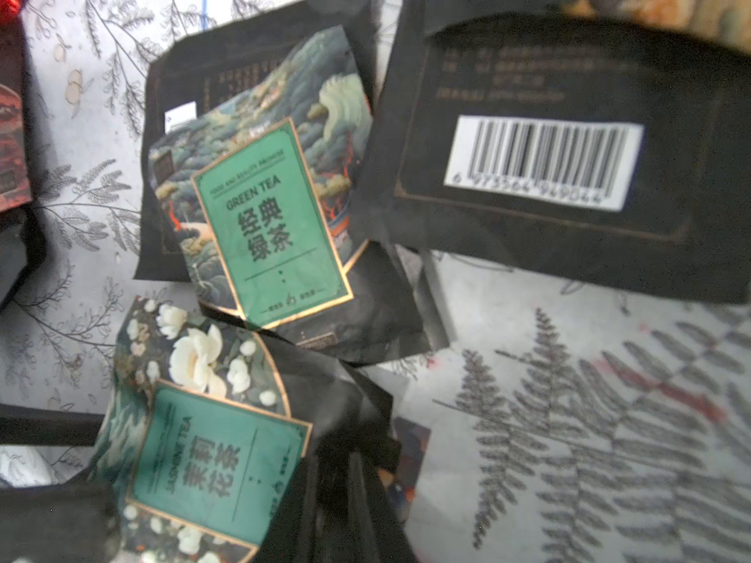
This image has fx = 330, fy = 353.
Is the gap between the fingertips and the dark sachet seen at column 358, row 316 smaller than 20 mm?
No
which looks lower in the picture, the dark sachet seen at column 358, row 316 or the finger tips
The finger tips
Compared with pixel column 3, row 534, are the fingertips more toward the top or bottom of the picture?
Top
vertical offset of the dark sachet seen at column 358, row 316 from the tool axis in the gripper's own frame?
40 mm up
